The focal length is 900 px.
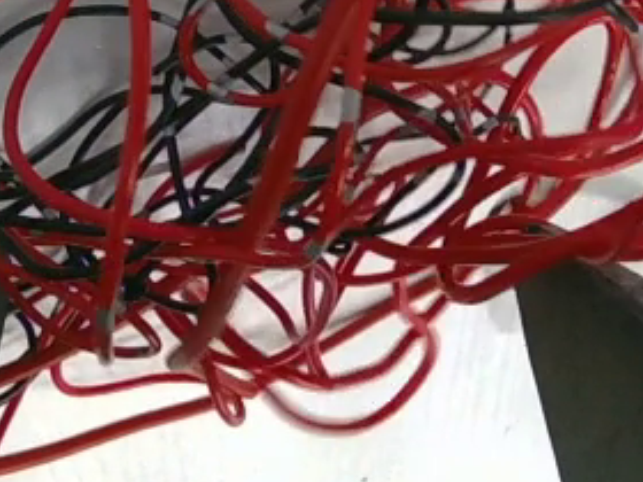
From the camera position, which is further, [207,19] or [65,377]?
[65,377]

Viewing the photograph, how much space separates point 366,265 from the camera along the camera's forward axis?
199 mm

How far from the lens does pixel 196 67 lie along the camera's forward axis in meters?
0.14

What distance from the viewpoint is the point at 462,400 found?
0.27m

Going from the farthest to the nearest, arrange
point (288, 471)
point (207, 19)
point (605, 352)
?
point (288, 471), point (207, 19), point (605, 352)

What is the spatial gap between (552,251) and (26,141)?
8.2 centimetres

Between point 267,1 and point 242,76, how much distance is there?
0.54 inches

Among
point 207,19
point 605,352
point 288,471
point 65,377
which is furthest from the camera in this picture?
point 288,471

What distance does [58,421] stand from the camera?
0.19m

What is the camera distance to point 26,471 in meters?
0.19

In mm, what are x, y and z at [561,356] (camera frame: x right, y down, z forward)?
(33, 16, 130)

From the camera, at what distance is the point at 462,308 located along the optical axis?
23.5 cm

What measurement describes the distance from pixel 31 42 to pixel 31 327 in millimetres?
53

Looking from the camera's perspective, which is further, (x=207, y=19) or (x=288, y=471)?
(x=288, y=471)

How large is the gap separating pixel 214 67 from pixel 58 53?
1.02 inches

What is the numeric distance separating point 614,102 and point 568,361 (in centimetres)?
9.6

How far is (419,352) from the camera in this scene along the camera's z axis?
23.9cm

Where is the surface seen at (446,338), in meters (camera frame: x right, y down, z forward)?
(0.032, 0.025, 0.241)

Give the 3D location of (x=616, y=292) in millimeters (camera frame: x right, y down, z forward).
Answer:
(36, 6, 113)

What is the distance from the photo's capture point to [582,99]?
0.665 feet

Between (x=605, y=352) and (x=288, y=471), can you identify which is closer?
(x=605, y=352)

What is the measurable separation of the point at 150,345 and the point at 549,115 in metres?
0.10

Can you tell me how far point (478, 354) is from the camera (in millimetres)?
255
